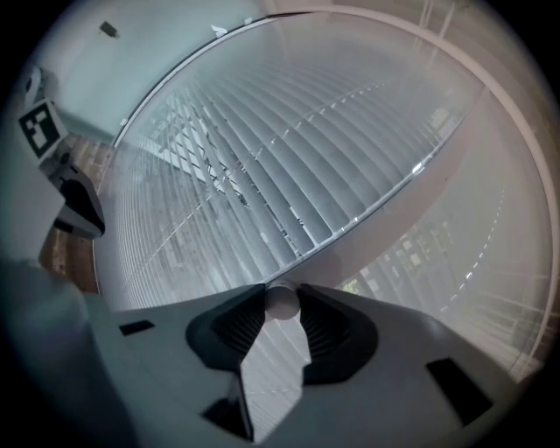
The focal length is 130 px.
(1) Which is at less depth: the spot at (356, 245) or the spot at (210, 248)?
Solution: The closer one is the spot at (356, 245).
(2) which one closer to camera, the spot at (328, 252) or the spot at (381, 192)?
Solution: The spot at (328, 252), it seems.
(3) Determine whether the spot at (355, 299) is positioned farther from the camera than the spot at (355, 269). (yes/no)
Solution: no
